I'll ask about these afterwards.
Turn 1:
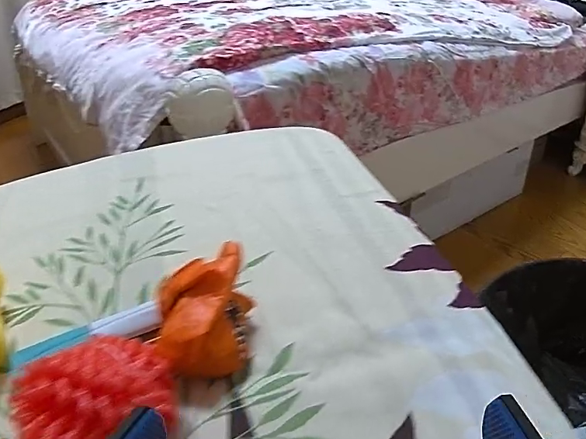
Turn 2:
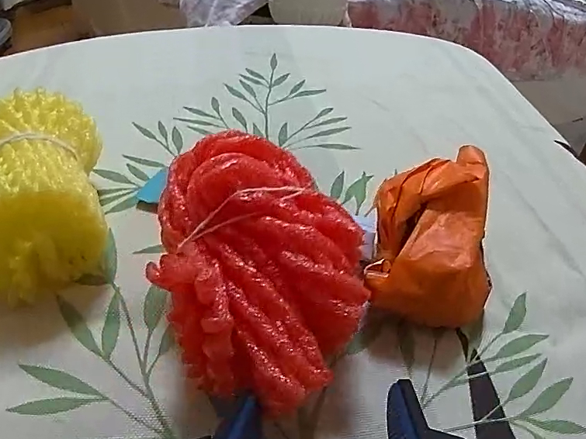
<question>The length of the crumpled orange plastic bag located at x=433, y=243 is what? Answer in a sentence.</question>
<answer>That's around 5.4 centimeters.</answer>
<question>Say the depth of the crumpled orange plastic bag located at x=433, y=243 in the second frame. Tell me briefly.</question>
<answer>Depth: 13.9 centimeters.</answer>
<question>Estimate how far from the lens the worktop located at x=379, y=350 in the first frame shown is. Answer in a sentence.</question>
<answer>The camera is 23.5 centimeters from the worktop located at x=379, y=350 in the first frame shown.</answer>
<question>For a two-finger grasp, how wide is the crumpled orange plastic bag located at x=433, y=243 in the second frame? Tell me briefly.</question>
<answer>About 3.4 centimeters.</answer>
